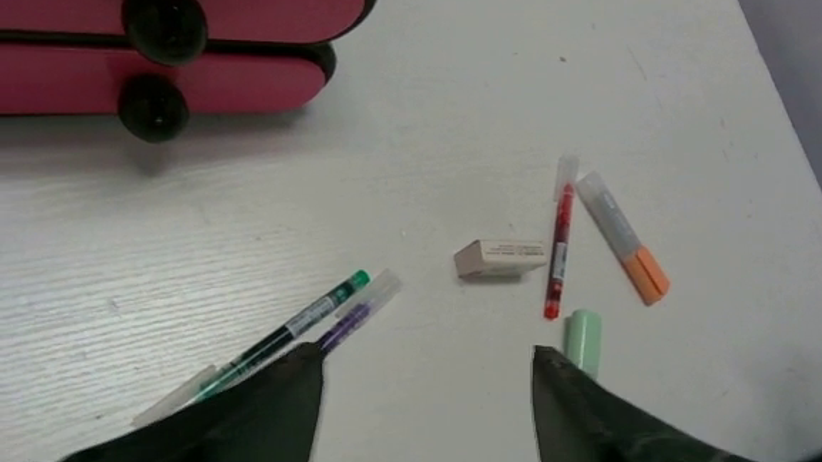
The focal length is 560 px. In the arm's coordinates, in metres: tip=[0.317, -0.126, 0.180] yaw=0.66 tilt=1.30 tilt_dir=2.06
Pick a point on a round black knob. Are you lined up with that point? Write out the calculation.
Round black knob: at (153, 111)
Going straight down, the gripper lands at: (263, 428)
Error right in the image ≈ -0.079 m
Error up in the image ≈ 0.131 m
Image right, in the arm's axes = (cos(yaw), sin(yaw)) = (cos(0.66), sin(0.66)) = (0.790, 0.613)
Image up, in the arm's axes = (-sin(yaw), cos(yaw)) = (-0.613, 0.790)
Move = error right × image right + error up × image up = -0.079 × (0.790, 0.613) + 0.131 × (-0.613, 0.790) = (-0.143, 0.055) m
New position = tip + move = (0.317, -0.126) + (-0.143, 0.055) = (0.174, -0.071) m
Length of the move = √((-0.143)² + 0.055²) = 0.153 m
Lined up (within 0.02 m)? 0.153 ≥ 0.02, so no
